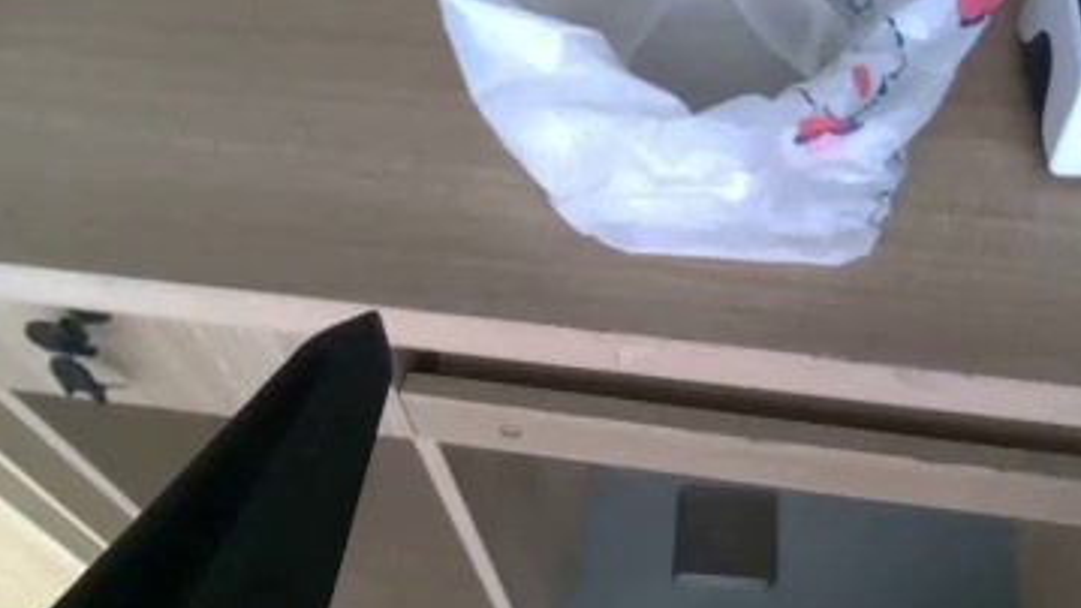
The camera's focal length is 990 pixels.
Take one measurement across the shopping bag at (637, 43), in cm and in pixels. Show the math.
True span ≈ 23.4 cm
Endpoints: (450, 43), (974, 43)
Span in the image = 974 - 450 = 524 px
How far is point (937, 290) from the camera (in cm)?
42.8
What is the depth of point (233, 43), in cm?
50.6
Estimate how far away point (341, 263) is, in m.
0.429
